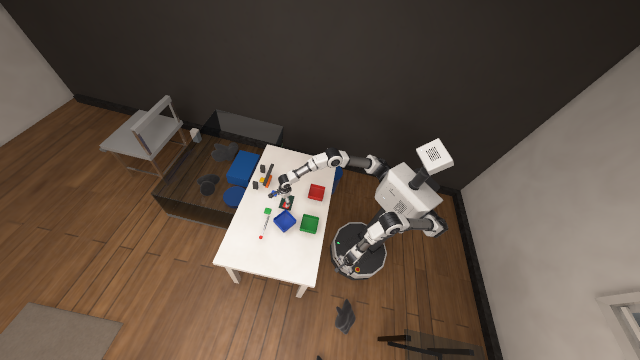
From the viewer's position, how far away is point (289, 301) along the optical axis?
83.49 inches

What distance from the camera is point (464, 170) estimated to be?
291.7 cm

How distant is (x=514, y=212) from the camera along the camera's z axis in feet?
7.60

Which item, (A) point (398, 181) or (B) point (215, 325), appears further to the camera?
(B) point (215, 325)

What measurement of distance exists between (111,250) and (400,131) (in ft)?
10.46

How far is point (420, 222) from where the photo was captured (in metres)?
1.19

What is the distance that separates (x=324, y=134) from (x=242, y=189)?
1.21 meters

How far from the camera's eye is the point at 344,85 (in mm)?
2298

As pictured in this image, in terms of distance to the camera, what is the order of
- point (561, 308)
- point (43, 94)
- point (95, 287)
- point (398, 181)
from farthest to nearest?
point (43, 94) → point (95, 287) → point (561, 308) → point (398, 181)

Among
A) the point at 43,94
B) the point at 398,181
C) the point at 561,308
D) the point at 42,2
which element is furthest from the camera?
the point at 43,94

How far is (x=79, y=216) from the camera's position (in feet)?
7.34

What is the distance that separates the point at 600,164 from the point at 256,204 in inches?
104.79

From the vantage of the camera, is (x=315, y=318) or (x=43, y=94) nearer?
(x=315, y=318)

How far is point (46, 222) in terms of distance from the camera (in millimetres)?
2156

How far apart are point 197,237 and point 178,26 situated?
2.06 metres

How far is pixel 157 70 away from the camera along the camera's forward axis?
8.354ft

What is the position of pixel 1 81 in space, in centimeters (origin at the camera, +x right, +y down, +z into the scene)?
(-340.7, -105.4, 240.4)

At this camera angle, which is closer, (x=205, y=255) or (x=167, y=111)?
(x=205, y=255)

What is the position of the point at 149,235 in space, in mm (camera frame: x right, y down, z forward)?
(-1704, 555, 2247)

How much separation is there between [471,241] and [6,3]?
18.403 feet

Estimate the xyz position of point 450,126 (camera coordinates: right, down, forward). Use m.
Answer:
(1.425, -0.584, 2.453)

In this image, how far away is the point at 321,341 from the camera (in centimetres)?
198.3

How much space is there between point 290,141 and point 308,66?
1.07 metres
